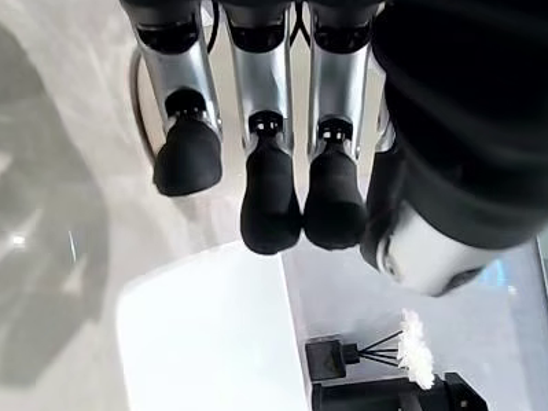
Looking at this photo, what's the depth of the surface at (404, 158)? 0.087 meters
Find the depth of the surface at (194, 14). 0.120 meters
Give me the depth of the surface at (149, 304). 0.203 meters
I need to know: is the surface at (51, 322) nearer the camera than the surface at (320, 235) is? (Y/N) N
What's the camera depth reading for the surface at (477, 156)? 0.064 meters
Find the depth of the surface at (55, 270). 0.155 meters
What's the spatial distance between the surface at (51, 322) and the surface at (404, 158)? 0.129 meters
